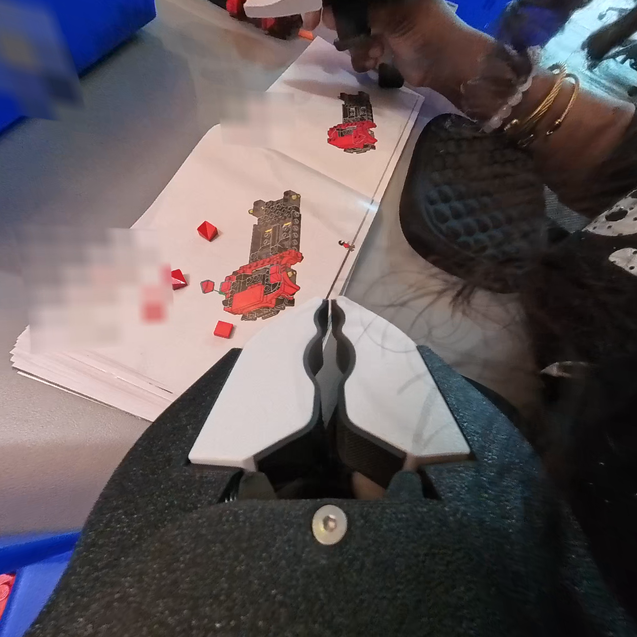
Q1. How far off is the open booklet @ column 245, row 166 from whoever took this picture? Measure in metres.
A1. Maybe 0.211 m.

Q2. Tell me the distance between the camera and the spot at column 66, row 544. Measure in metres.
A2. 0.078 m, roughly.

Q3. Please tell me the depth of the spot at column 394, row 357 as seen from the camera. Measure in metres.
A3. Maybe 0.090 m.

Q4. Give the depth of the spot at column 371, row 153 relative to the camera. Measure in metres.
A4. 0.252 m or so.

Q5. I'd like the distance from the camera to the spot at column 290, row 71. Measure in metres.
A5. The camera is 0.274 m from the spot at column 290, row 71.

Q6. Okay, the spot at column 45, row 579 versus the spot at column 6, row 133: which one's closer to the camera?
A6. The nearer one is the spot at column 45, row 579.

